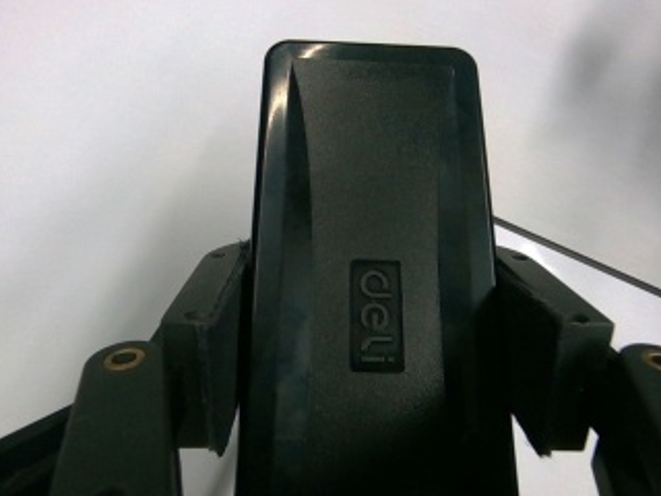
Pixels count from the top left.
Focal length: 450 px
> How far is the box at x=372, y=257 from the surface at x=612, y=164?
7.6 inches
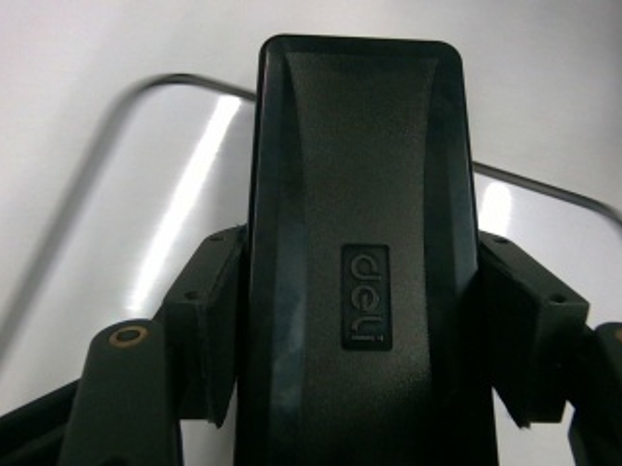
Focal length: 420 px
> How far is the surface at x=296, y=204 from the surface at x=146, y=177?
2.5 inches
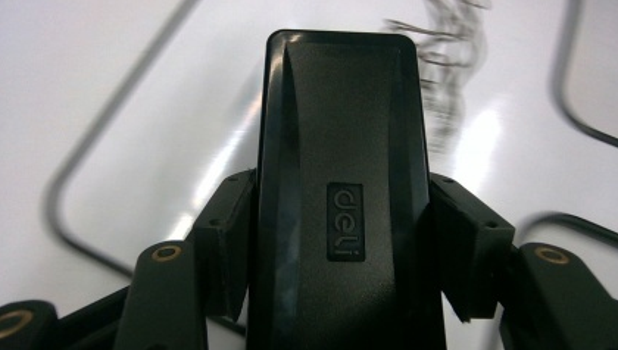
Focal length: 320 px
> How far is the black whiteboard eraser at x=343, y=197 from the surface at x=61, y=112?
4.9 inches
